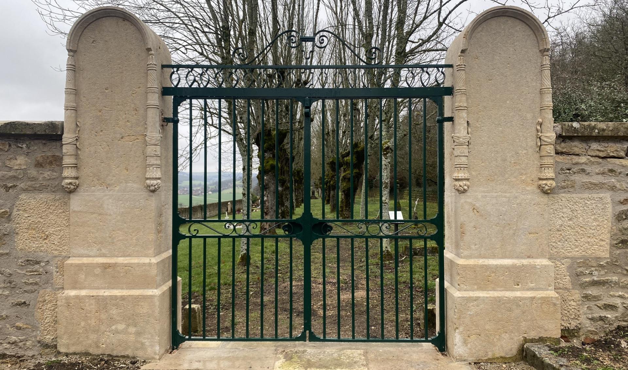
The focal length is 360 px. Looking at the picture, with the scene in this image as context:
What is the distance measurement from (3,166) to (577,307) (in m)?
5.53

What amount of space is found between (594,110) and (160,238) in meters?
5.00

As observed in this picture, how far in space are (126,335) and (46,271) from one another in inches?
38.4

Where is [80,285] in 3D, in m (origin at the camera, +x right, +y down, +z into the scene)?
(-2.16, 0.93, 3.29)

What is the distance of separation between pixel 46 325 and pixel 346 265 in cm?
554

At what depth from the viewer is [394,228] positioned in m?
5.55

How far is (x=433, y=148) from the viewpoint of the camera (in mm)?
10883

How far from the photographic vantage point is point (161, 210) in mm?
3447

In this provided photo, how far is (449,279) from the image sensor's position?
3465 mm

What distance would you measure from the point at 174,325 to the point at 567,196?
3.96 m

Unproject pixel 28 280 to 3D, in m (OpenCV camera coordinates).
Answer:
(-2.68, 0.90, 3.35)

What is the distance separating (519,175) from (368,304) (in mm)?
1829

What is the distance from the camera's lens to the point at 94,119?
3293mm

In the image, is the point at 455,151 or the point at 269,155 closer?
the point at 455,151

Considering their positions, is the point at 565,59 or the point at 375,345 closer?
the point at 375,345

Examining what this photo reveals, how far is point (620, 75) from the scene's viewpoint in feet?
23.1

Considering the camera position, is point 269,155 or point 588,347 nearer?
point 588,347

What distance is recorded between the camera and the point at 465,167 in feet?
10.6

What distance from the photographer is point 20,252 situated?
3.36 meters

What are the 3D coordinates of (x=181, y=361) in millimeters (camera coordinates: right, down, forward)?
(-1218, 1622, 3270)

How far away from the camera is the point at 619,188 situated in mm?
3303
